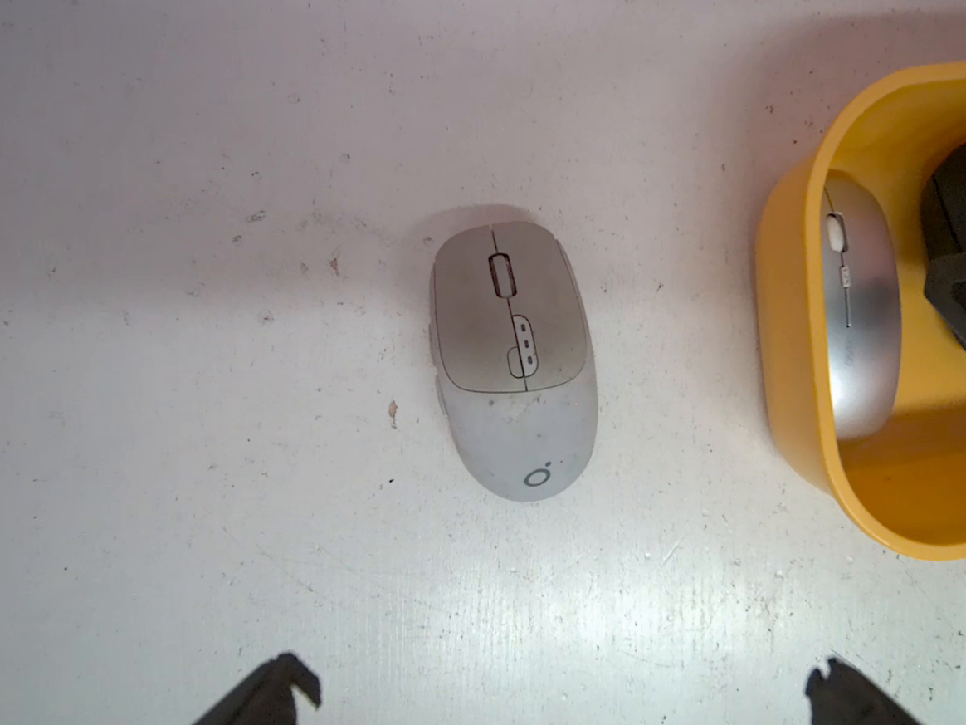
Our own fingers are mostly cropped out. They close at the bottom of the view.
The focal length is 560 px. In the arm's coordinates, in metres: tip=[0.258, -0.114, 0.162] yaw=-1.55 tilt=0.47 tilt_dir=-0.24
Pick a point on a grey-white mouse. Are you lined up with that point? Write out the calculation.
Grey-white mouse: pixel (509, 333)
Going straight down, the gripper lands at: (508, 502)
Offset right in the picture: about 0.000 m
Offset up in the picture: about 0.066 m
Picture right, in the arm's axes = (cos(yaw), sin(yaw)) = (cos(-1.55), sin(-1.55)) = (0.021, -1.000)
Picture up, in the arm's axes = (-sin(yaw), cos(yaw)) = (1.000, 0.021)
Move = offset right * picture right + offset up * picture up = 0.000 * (0.021, -1.000) + 0.066 * (1.000, 0.021) = (0.066, 0.001) m
New position = tip + move = (0.258, -0.114) + (0.066, 0.001) = (0.324, -0.113) m
Length of the move = sqrt(0.066^2 + 0.001^2) = 0.066 m
Lined up (within 0.02 m)? 0.066 >= 0.02, so no
